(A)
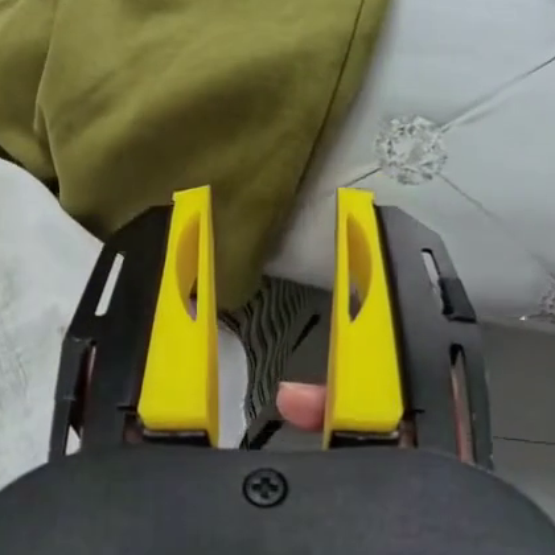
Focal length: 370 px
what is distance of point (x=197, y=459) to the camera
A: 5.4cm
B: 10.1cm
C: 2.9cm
A

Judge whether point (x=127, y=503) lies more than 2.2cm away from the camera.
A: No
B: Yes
B

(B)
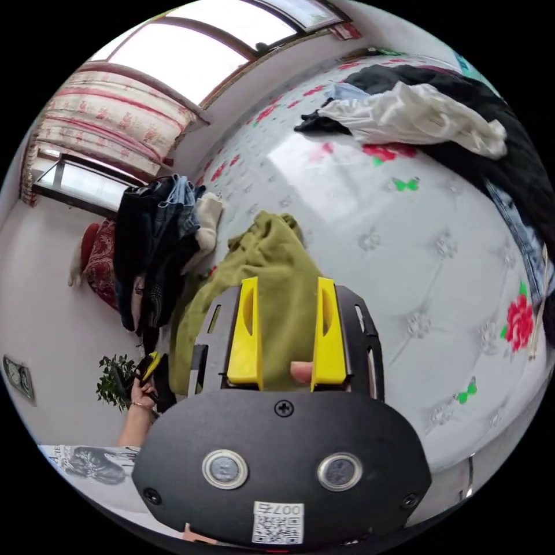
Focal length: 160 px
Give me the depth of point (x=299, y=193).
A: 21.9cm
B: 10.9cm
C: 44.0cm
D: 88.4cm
C

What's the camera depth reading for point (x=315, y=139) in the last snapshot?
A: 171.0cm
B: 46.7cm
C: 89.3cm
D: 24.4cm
B

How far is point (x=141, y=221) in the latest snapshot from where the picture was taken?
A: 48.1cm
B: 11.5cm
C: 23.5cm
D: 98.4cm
A

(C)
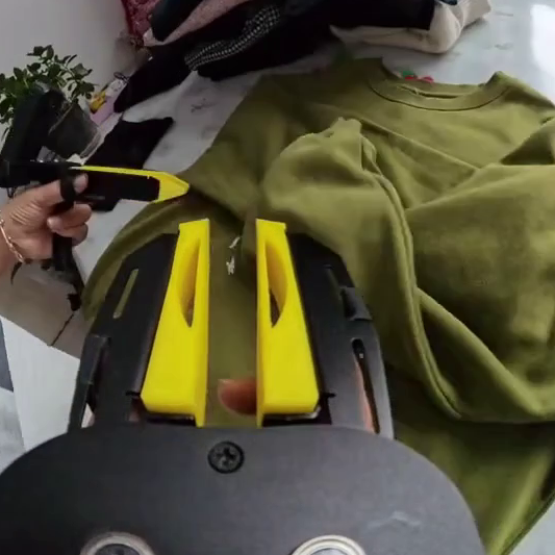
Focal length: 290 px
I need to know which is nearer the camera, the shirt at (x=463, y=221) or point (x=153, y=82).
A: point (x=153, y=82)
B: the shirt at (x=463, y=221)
B

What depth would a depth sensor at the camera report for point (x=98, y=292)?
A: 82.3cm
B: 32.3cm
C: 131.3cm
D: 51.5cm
D

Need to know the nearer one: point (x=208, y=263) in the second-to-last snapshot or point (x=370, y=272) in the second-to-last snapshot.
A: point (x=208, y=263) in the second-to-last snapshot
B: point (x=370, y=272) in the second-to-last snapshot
B

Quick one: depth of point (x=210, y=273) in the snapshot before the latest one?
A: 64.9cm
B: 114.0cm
A

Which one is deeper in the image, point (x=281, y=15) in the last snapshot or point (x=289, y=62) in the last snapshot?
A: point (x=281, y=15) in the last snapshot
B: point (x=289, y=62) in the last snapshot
B

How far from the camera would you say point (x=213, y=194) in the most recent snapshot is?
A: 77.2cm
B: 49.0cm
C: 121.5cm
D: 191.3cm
B

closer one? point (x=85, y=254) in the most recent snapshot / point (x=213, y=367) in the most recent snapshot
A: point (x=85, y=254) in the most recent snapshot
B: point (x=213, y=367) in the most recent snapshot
B

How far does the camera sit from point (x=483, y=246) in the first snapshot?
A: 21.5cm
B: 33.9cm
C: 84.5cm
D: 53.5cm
A

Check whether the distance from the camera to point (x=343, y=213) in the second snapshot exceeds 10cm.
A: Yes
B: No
A

